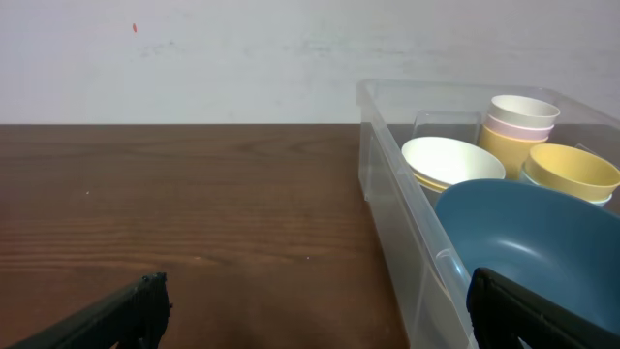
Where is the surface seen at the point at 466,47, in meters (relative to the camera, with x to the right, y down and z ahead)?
(0.279, -0.232, 0.564)

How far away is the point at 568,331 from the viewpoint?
5.9 cm

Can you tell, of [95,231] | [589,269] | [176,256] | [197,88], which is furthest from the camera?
[197,88]

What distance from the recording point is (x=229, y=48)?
1.719 feet

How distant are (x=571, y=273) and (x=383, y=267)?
158 mm

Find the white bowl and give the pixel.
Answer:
(450, 159)

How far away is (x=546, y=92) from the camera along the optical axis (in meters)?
0.411

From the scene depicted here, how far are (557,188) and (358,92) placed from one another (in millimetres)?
226

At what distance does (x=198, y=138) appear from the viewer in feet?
1.799

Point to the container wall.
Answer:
(393,194)

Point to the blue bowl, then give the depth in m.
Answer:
[533, 233], 0.282 m

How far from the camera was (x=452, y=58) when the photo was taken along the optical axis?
573mm

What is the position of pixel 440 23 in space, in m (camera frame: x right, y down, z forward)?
(0.221, -0.262, 0.540)

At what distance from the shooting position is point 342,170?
480 mm

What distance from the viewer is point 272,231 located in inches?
14.27

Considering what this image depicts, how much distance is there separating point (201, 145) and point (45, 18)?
0.298 meters

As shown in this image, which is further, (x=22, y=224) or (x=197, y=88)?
(x=197, y=88)

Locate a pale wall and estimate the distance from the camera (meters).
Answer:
(242, 58), 0.533 meters

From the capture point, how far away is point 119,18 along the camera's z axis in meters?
0.487

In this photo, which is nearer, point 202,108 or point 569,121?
point 569,121

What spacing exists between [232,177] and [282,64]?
226mm
